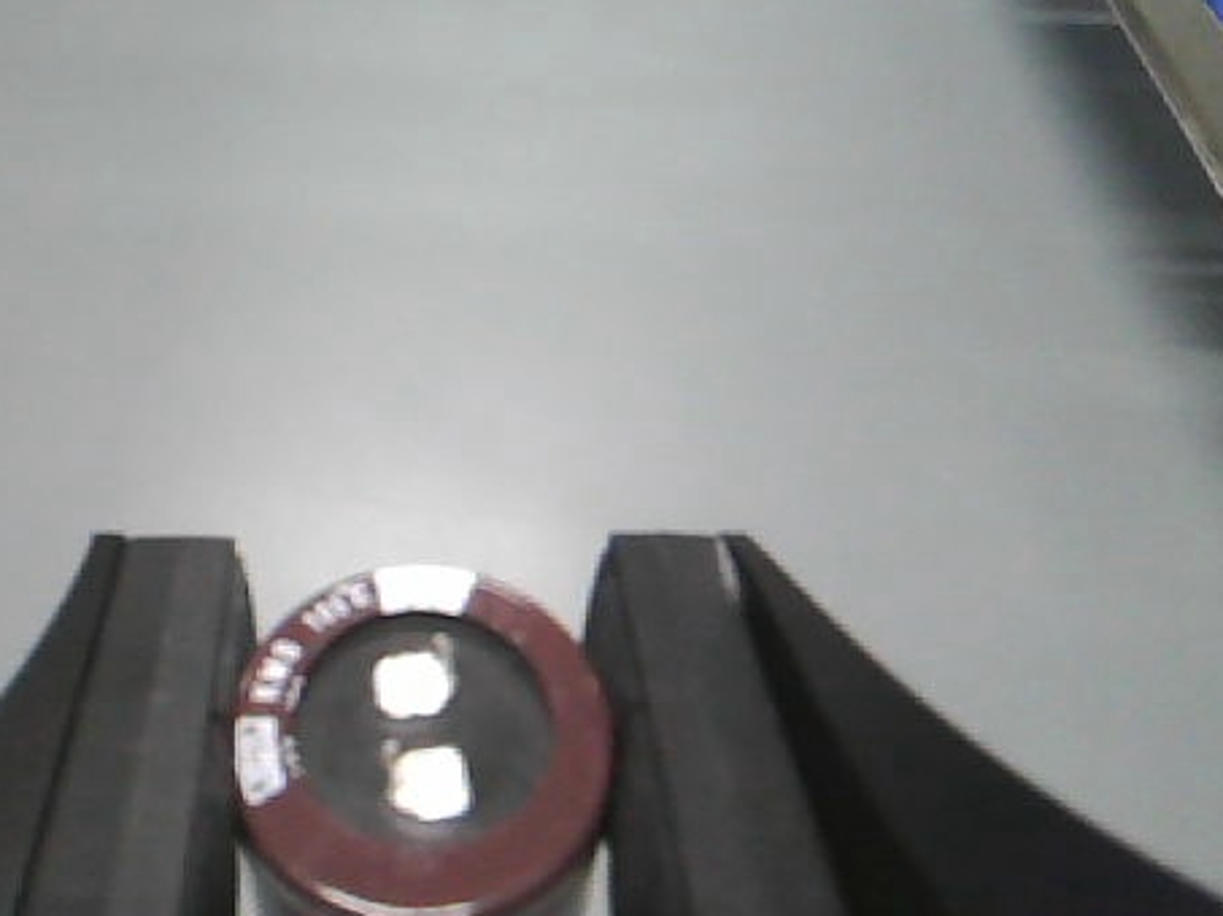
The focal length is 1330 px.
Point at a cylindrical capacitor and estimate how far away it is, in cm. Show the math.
Position in the image: (422, 730)
Endpoints: (236, 763), (608, 763)
Apparent size = 608 - 236 = 372 px
True size ~ 2.8 cm
Distance from the camera = focal length * true size / apparent size = 1330 * 2.8 / 372 = 10.0 cm
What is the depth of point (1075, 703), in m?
1.255
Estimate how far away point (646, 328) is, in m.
1.564
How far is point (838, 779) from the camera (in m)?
0.086
